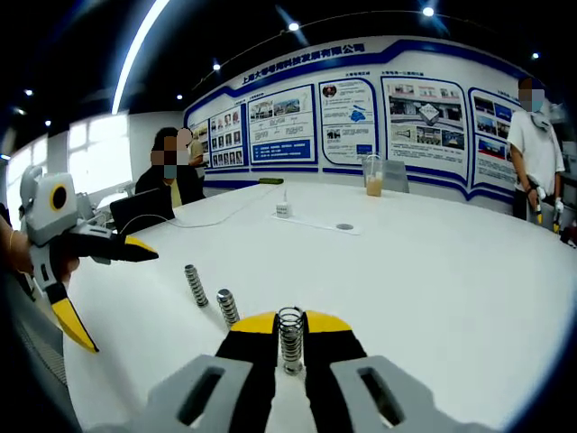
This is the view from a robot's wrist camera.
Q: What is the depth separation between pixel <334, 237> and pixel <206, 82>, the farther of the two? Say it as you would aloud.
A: two hundred fifty-three centimetres
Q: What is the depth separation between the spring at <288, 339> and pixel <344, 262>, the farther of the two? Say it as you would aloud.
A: nineteen centimetres
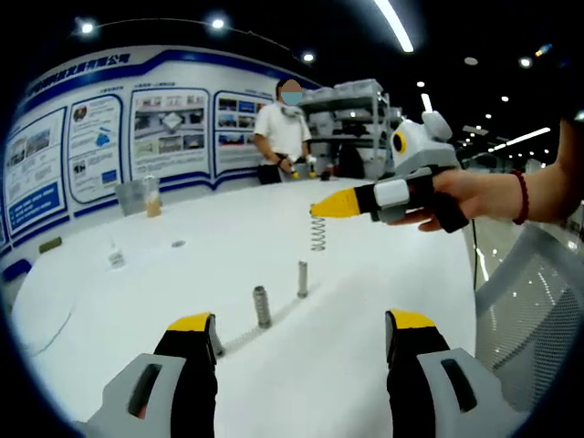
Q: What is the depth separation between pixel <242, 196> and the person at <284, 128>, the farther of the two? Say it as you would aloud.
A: fifty-seven centimetres
